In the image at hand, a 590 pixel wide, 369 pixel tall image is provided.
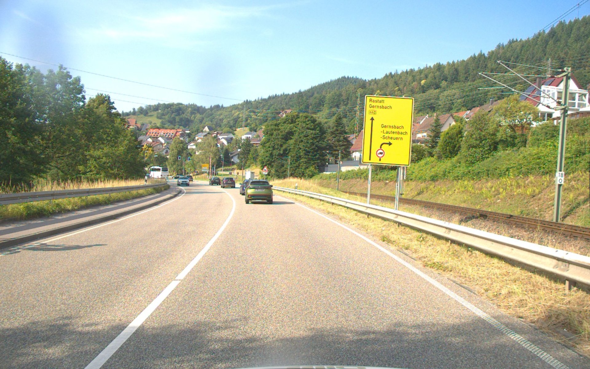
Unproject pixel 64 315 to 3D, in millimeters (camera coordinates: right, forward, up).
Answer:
(-2680, 5645, -1450)

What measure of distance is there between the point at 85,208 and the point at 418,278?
16.7 m

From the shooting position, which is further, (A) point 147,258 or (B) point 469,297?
(A) point 147,258

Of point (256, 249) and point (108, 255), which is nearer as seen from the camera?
point (108, 255)

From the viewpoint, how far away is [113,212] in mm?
20473

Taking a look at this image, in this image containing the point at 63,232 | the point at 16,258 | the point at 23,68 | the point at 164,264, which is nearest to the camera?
the point at 164,264

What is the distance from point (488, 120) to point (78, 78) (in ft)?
140

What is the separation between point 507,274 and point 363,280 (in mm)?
2110

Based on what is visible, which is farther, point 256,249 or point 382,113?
point 382,113

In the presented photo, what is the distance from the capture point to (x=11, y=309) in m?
5.90

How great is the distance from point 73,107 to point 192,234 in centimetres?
3694

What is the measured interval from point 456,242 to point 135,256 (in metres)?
6.40

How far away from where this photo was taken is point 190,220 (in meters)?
18.4

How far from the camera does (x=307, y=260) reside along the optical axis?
9.61 metres

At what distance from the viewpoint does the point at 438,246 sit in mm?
10134

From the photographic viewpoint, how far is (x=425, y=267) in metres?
8.86

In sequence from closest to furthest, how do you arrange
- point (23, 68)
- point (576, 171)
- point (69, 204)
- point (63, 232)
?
1. point (63, 232)
2. point (69, 204)
3. point (576, 171)
4. point (23, 68)

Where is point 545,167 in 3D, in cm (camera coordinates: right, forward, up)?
(1831, 3691, 97)

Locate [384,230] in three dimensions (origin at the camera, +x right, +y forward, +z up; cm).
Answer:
(240, 1412, -134)

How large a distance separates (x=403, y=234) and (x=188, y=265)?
5707 mm

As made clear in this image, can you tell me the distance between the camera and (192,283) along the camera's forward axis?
752 centimetres

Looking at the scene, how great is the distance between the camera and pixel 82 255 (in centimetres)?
1001

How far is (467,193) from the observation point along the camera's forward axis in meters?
47.2
